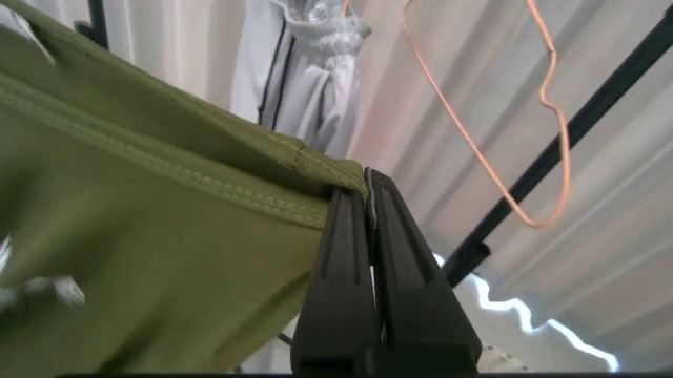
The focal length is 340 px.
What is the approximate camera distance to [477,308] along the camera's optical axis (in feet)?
4.34

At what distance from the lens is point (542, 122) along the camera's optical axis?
3.157 feet

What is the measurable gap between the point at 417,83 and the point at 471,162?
30.3 cm

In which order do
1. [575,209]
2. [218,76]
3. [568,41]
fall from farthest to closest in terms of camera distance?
[218,76]
[575,209]
[568,41]

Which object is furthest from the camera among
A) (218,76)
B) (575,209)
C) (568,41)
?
(218,76)

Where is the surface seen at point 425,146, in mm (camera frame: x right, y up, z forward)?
(306, 140, 1132)

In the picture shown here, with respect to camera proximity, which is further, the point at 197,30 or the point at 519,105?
the point at 197,30

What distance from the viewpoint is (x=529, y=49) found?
2.827 ft

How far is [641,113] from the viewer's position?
84.6 cm

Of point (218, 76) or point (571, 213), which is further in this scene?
point (218, 76)

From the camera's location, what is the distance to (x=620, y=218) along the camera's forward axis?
100.0 centimetres

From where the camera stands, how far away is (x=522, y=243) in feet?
3.94

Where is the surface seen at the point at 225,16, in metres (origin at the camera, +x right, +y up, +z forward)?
(-0.381, 0.610, 1.194)

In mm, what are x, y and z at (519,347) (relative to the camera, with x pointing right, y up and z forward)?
(696, -593, 1249)

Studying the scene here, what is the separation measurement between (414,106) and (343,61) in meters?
0.86

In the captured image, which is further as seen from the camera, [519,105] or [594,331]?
[594,331]

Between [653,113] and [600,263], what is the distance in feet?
1.67

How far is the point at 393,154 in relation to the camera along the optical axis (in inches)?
47.44

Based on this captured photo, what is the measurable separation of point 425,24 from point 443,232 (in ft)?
2.48

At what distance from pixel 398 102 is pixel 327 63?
87.5 cm

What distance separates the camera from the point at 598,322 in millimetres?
1208

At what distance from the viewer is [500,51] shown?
0.90m

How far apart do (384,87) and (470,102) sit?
27.2 cm
